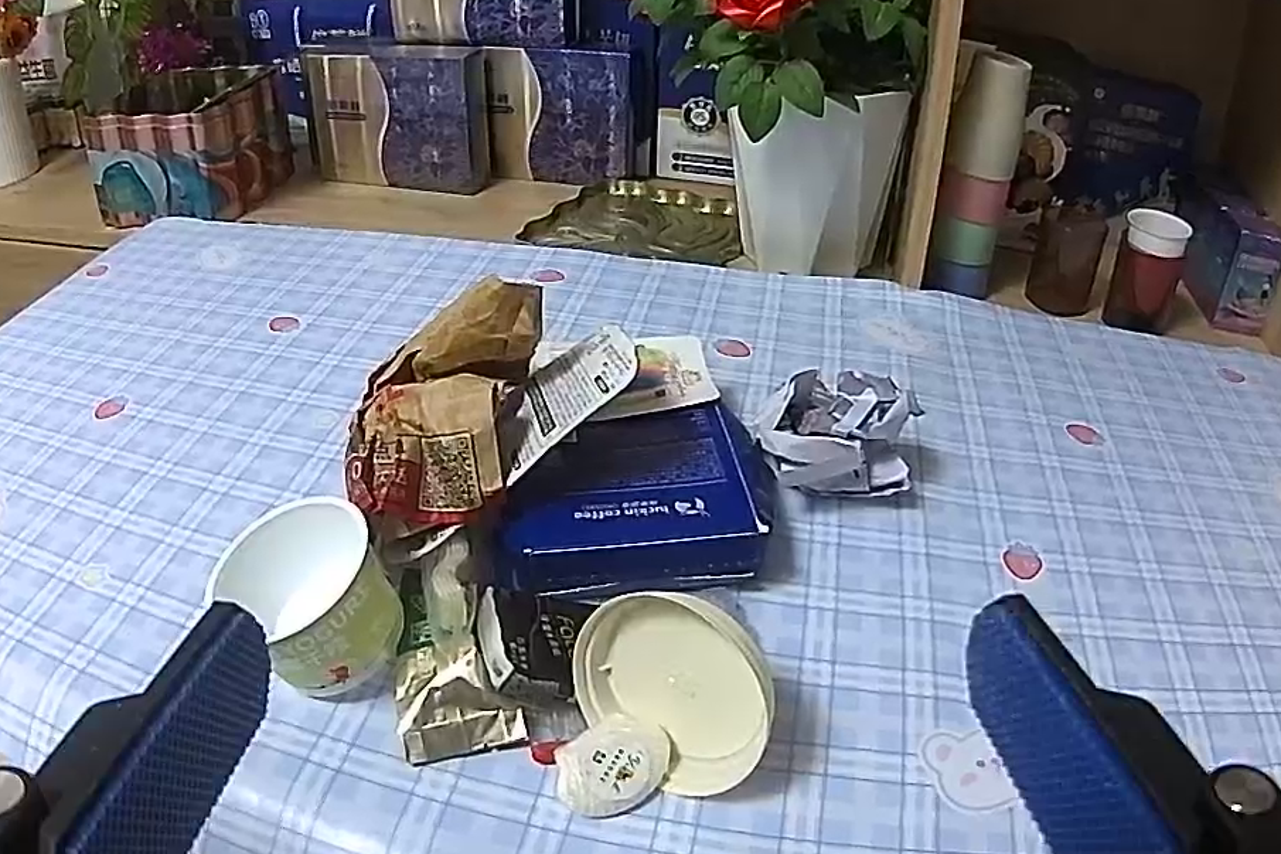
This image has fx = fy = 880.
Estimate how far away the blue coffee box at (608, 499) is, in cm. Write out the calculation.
Real span ≈ 13.5 cm
Opposite edges: (509, 505), (773, 491)
Apparent span = sqrt((773 - 509)^2 + (505 - 491)^2) = 264 px
Depth = focal length * real span / apparent span = 880 * 13.5 / 264 = 45.0 cm
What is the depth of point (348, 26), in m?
1.023
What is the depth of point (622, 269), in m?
0.750
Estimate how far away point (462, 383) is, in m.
0.419
